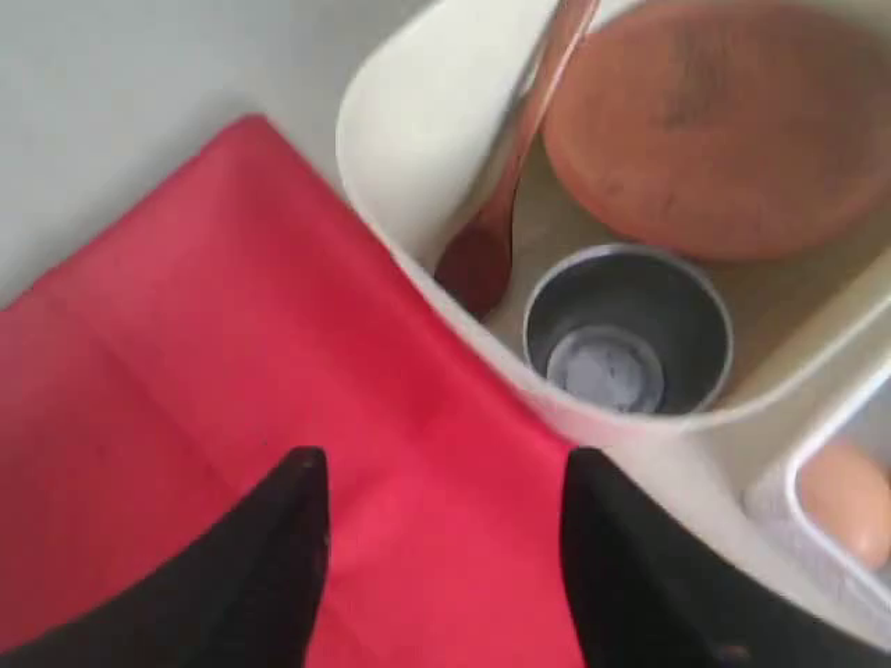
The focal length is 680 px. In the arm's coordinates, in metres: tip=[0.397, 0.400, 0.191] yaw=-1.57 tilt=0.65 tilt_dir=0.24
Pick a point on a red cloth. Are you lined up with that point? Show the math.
Red cloth: pixel (237, 326)
Spot straight below the gripper: (510, 495)
Gap right in the image ≈ -0.141 m
Gap up in the image ≈ 0.083 m
Image right, in the arm's axes = (cos(yaw), sin(yaw)) = (cos(-1.57), sin(-1.57)) = (0.001, -1.000)
Image up, in the arm's axes = (-sin(yaw), cos(yaw)) = (1.000, 0.001)
Move = gap right * image right + gap up * image up = -0.141 * (0.001, -1.000) + 0.083 * (1.000, 0.001) = (0.083, 0.141) m
Goal = tip + move = (0.397, 0.400) + (0.083, 0.141) = (0.480, 0.541) m
Length of the move = sqrt(0.083^2 + 0.141^2) = 0.164 m
Lined up (within 0.02 m)? 0.164 >= 0.02, so no
